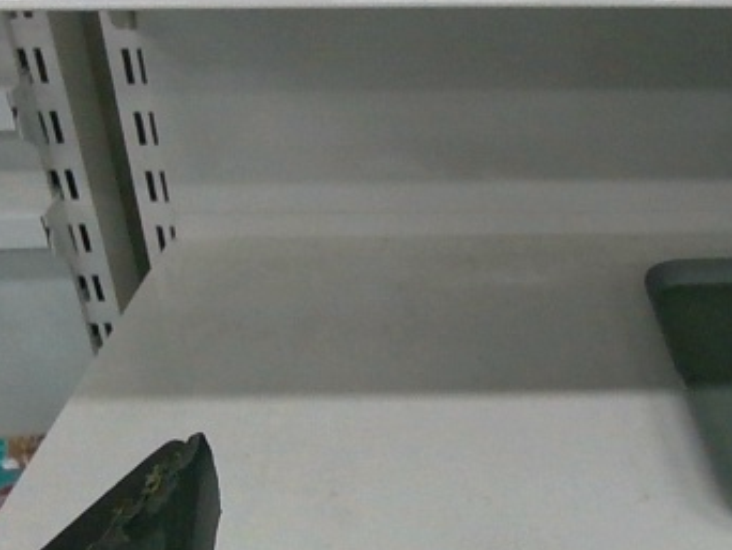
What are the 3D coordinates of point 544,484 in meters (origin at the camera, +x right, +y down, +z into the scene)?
(0.093, 0.110, 0.444)

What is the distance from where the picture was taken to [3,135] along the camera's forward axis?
0.66 metres

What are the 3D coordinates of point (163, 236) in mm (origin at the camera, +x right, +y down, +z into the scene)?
(-157, -31, 707)

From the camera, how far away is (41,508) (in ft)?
1.53

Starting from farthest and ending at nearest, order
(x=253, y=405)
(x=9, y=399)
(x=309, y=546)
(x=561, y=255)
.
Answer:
(x=9, y=399) → (x=561, y=255) → (x=253, y=405) → (x=309, y=546)

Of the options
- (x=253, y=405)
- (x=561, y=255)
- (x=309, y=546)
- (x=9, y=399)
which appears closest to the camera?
(x=309, y=546)

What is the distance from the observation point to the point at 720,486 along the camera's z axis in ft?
1.40

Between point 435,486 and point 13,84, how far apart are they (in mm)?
420

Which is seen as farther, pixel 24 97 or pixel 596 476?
pixel 24 97

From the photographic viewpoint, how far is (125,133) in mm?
666

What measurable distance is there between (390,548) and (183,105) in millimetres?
374

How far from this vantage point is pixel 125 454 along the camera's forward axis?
1.634 ft

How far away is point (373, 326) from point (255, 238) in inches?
6.16

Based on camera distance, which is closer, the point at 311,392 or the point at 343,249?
the point at 311,392

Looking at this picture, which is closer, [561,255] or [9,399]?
[561,255]

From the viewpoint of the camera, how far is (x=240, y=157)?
66.8 centimetres

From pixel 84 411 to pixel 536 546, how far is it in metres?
0.28

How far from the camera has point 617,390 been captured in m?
0.51

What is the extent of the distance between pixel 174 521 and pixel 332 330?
1.617 feet

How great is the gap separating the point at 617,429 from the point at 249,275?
0.30 metres

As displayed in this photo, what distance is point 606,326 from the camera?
56.3 centimetres

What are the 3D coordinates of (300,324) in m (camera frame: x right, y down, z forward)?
(-0.043, 0.033, 0.598)

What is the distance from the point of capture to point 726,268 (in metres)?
0.59
